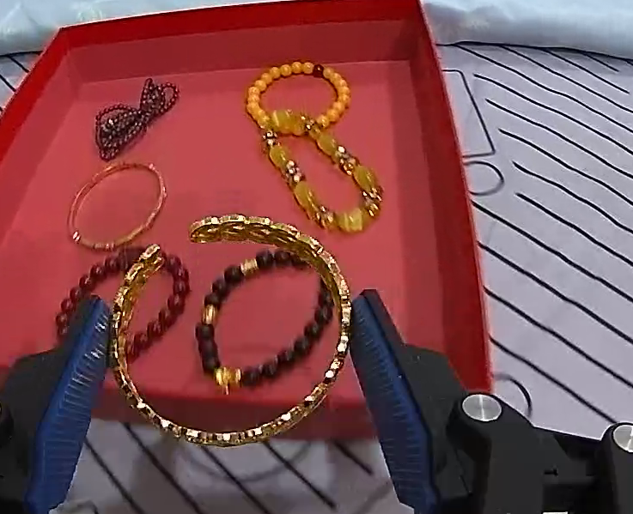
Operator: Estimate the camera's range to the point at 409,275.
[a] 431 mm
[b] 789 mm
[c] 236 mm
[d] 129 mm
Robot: [c] 236 mm
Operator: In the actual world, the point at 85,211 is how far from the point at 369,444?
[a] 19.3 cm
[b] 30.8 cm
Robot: [a] 19.3 cm
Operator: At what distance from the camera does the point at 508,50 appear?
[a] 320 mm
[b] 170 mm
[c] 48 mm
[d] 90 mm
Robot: [a] 320 mm
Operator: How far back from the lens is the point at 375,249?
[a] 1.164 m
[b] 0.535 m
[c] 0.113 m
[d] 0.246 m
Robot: [d] 0.246 m
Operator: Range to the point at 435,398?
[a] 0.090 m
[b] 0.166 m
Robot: [a] 0.090 m
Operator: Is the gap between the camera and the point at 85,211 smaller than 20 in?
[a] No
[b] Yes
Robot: [b] Yes
